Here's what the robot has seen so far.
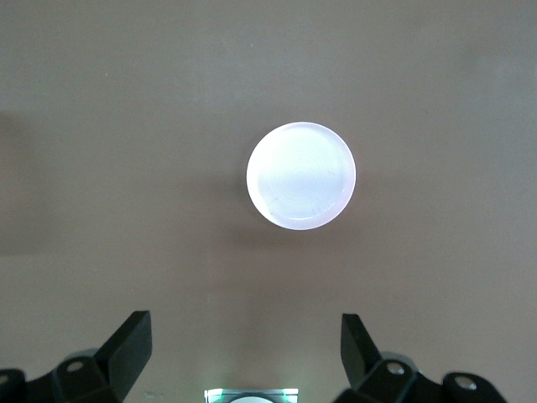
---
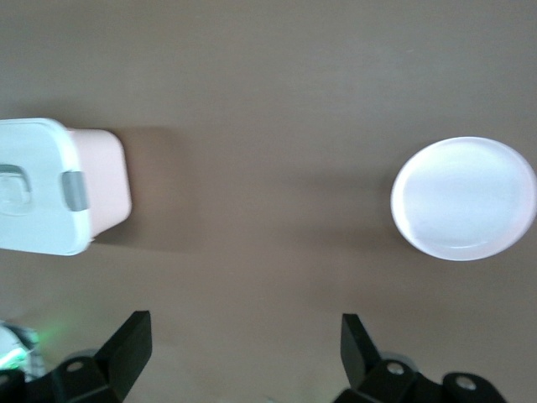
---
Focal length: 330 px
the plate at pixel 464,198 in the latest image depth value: 477 millimeters
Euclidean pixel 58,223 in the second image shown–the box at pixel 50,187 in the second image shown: 64 millimeters
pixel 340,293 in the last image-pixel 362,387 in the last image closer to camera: pixel 362,387 in the last image
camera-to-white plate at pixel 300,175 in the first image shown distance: 563 millimeters
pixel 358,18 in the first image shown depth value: 507 millimeters
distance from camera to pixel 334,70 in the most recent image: 498 millimeters
